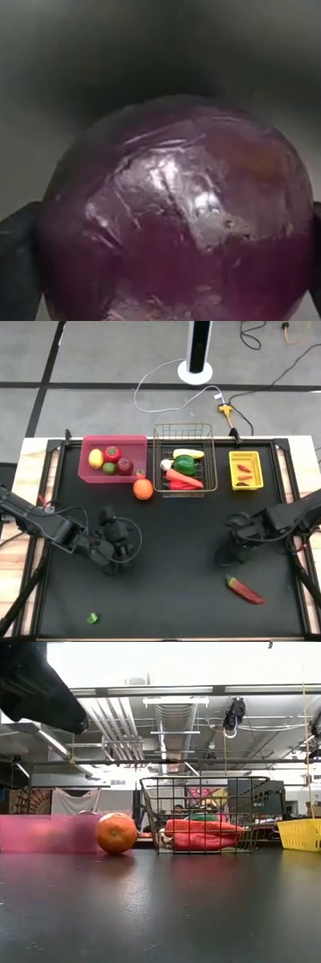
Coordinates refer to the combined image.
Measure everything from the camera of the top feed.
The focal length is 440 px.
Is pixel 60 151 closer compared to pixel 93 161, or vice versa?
pixel 93 161

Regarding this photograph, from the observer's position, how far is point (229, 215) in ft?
0.27

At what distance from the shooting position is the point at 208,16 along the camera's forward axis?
137mm

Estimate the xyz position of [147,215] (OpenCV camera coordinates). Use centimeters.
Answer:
(-0.2, 1.0, 8.2)

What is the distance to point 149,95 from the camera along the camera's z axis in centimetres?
14.6

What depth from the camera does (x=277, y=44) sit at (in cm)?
13.9

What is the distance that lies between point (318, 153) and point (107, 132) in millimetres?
88

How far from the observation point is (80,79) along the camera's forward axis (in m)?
0.14

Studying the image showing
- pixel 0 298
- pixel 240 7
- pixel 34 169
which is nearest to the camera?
pixel 0 298

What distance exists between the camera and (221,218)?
0.271ft

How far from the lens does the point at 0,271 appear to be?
7.4 centimetres

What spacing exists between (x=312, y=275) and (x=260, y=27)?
0.08 m

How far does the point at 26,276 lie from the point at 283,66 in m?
0.10

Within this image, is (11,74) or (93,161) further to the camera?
(11,74)

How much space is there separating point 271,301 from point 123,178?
3.7 cm

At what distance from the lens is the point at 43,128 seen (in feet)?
0.50

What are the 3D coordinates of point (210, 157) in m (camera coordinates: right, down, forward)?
(0.009, -0.001, 0.083)
